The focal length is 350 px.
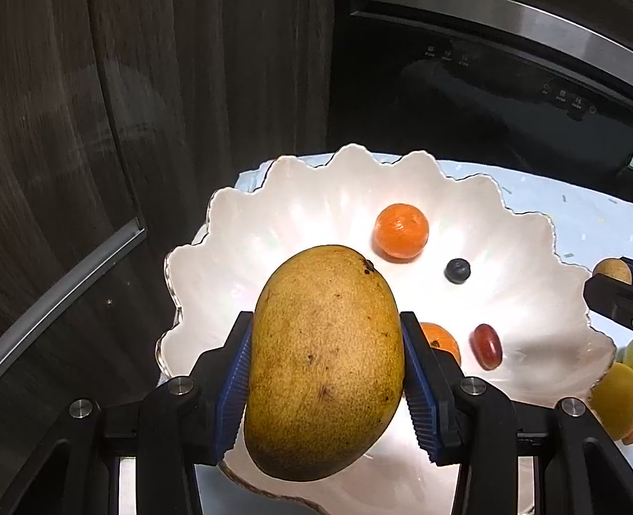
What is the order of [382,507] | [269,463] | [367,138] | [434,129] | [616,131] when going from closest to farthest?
[269,463] < [382,507] < [616,131] < [434,129] < [367,138]

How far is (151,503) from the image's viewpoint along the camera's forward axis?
46 mm

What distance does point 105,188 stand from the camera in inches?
12.89

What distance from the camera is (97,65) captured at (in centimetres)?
24.8

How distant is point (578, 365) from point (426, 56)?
474 mm

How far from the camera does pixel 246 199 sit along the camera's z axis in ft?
0.797

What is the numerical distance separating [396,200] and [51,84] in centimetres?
33.0

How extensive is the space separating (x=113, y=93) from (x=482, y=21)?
1.583ft

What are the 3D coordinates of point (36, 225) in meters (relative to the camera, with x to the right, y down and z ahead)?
(-0.275, -0.025, 0.262)

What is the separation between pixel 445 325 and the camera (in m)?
0.245

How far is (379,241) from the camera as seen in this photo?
0.271 metres

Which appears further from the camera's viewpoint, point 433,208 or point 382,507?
point 433,208

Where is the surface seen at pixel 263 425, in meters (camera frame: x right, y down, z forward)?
(-0.015, 0.046, 0.088)

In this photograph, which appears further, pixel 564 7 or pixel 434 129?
pixel 434 129

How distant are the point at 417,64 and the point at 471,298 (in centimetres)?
39.7

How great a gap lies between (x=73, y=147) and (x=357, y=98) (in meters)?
0.464

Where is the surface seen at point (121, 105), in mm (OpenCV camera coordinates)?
(-204, -153, 298)

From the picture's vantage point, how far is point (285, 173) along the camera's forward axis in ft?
0.859

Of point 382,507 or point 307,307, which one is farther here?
point 382,507

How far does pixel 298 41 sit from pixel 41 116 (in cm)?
43.2

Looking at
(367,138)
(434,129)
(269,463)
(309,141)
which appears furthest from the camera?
(309,141)

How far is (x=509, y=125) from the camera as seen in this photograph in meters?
0.460

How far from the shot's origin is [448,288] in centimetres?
26.7
